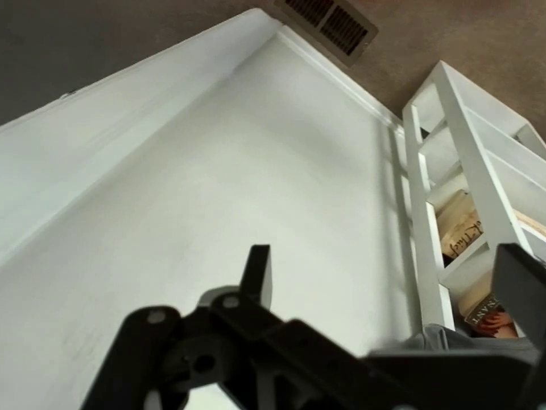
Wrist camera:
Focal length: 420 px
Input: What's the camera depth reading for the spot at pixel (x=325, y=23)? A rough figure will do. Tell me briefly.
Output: Roughly 123 cm.
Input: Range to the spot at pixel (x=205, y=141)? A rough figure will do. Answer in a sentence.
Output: Its depth is about 60 cm.
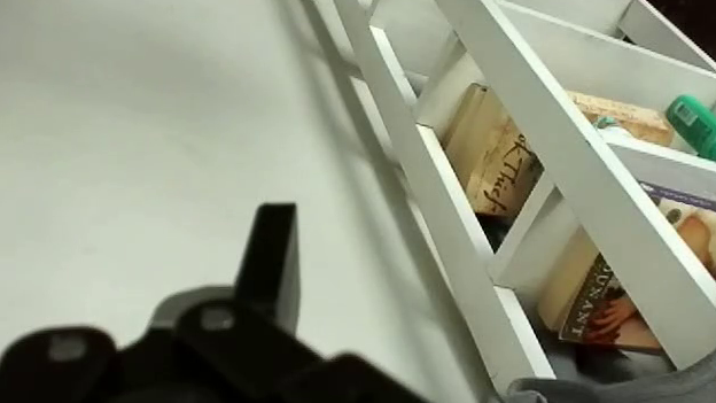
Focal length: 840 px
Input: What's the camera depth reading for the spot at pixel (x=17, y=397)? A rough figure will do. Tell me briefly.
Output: Roughly 10 cm.
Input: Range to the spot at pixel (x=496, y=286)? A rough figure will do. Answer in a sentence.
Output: Its depth is about 65 cm.
